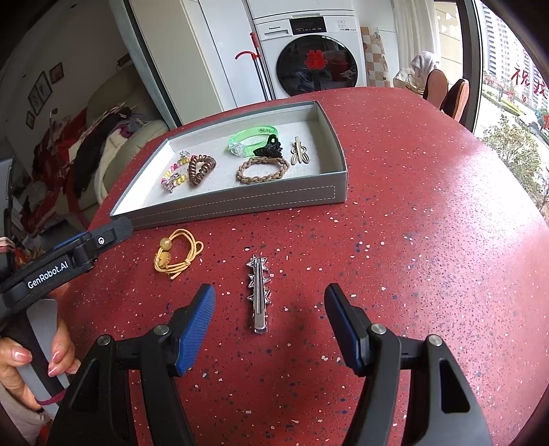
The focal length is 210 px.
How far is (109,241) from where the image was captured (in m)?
0.123

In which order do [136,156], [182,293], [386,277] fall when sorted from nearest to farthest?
[386,277], [182,293], [136,156]

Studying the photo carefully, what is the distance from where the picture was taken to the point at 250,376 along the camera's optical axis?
0.117m

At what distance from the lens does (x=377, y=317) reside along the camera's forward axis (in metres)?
0.121

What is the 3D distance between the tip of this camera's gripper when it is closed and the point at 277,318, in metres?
0.025

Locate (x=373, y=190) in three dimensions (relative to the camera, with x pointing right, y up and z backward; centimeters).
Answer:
(10.5, 4.4, -19.1)

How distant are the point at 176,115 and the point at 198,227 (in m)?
1.106

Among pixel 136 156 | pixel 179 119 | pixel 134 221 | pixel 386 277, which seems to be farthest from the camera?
pixel 179 119

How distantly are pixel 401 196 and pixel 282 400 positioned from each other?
0.662 feet

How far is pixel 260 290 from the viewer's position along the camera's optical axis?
5.92 inches

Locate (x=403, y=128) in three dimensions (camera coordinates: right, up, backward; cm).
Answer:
(21.4, 16.8, -25.4)

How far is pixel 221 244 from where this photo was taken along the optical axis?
0.637ft

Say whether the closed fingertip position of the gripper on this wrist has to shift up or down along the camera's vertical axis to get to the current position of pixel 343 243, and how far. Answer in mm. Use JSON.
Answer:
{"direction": "up", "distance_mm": 29}

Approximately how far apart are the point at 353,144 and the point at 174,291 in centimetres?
27.3

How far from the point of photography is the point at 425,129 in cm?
24.4

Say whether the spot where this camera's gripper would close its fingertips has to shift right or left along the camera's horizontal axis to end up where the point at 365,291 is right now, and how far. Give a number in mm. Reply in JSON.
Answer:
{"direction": "right", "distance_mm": 68}

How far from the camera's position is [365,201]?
7.25 inches

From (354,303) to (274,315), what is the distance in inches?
2.25

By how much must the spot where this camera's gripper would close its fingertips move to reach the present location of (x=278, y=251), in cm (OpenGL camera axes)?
(0.7, 2.2, -4.5)

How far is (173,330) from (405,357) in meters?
0.097

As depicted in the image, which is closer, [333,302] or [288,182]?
[333,302]

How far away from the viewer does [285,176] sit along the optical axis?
22.8cm

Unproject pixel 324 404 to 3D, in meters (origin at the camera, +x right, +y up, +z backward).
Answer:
(0.034, -0.105, -0.095)

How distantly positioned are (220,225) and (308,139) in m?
0.174

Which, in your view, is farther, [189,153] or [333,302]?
[189,153]

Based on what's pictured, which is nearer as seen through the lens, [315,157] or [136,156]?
[315,157]

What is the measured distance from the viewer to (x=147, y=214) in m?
0.215
